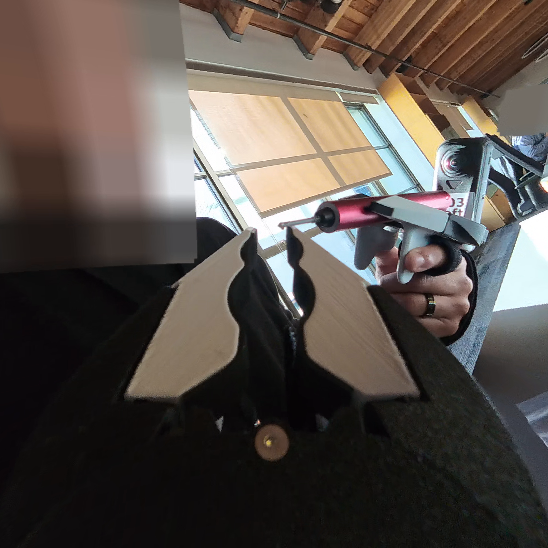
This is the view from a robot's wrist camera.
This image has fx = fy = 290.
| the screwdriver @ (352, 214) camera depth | 17.8 cm |
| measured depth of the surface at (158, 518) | 4.5 cm |
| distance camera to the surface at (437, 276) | 24.5 cm |
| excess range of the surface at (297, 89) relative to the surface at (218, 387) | 299.2 cm |
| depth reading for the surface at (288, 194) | 228.9 cm |
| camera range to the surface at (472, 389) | 6.5 cm |
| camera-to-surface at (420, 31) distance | 428.2 cm |
